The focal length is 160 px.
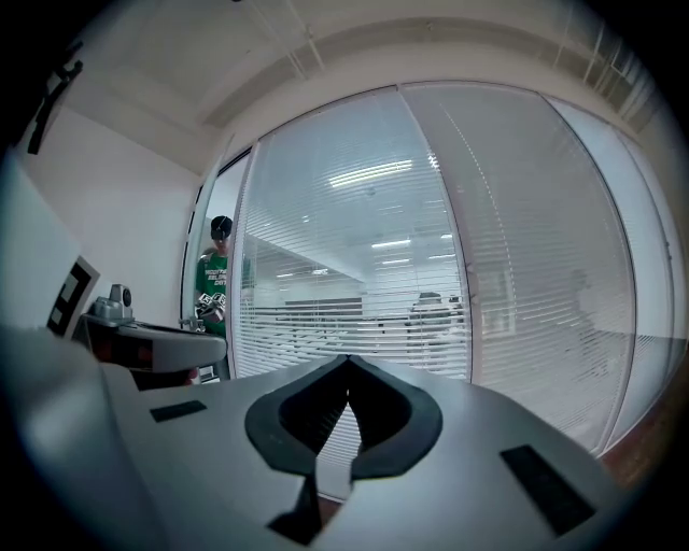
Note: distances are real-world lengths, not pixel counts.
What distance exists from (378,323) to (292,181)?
2.296 feet

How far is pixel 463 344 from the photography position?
1.226ft

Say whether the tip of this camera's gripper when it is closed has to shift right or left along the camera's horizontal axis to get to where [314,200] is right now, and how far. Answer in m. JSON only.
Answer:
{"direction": "left", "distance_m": 0.116}

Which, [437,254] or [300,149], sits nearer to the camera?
[437,254]

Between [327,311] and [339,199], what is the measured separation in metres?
0.408

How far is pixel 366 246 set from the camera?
1.705ft

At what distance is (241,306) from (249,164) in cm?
85.6

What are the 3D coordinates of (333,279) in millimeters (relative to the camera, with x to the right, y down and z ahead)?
(-42, 19, 543)

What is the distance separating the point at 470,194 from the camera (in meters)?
0.416

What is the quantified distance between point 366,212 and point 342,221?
88 mm

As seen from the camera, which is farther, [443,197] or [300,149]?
[300,149]

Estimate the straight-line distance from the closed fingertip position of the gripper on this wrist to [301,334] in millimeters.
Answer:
499

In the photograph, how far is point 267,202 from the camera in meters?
0.704

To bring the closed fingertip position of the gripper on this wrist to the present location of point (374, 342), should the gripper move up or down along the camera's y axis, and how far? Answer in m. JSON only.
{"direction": "down", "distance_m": 0.156}

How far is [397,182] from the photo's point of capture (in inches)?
20.04

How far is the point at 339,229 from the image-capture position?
559 mm

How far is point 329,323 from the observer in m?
0.524

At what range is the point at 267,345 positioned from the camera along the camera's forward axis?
601 mm

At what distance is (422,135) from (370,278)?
0.610m

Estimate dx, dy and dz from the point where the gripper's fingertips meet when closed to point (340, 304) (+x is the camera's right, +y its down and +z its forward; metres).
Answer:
(-0.009, 0.045, 0.415)

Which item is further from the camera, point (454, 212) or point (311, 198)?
point (311, 198)

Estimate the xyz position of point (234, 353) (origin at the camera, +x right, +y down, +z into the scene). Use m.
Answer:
(-0.552, 0.396, 0.665)

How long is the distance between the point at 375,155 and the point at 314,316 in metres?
0.653

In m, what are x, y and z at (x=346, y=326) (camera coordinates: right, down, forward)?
(0.001, 0.169, 0.504)

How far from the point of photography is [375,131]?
1.863 ft
